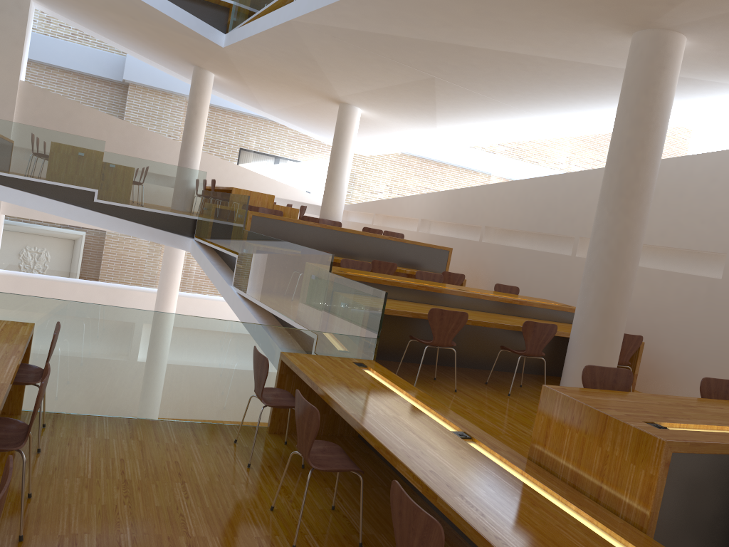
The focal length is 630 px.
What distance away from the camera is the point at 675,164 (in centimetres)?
706

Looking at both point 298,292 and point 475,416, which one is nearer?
point 475,416

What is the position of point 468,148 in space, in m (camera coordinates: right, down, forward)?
(1.85, -2.24, 11.30)

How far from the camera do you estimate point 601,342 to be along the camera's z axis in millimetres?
5306

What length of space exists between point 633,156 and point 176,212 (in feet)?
24.5

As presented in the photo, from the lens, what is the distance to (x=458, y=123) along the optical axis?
10613 mm

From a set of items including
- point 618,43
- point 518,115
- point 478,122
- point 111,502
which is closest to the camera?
point 111,502

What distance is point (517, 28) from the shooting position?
5.94 meters

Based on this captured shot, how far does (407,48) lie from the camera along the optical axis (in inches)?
296

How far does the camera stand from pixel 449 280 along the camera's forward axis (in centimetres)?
893

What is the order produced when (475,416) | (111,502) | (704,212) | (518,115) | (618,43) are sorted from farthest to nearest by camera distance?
(518,115), (704,212), (618,43), (475,416), (111,502)

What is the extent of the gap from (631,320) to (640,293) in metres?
0.34

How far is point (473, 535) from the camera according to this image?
7.45ft

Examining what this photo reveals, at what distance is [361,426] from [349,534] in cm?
60

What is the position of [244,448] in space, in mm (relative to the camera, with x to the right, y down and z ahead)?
(-808, 1177, 4251)

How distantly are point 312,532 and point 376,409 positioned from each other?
728 mm

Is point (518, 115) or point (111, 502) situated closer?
point (111, 502)

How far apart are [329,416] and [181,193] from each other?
6721mm

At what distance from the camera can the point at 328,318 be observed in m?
5.75

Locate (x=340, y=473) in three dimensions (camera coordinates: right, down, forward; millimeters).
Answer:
(-155, 1306, 4115)

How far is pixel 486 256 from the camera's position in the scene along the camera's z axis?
1011cm

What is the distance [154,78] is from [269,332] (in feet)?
38.2

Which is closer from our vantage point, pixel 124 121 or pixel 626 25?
pixel 626 25
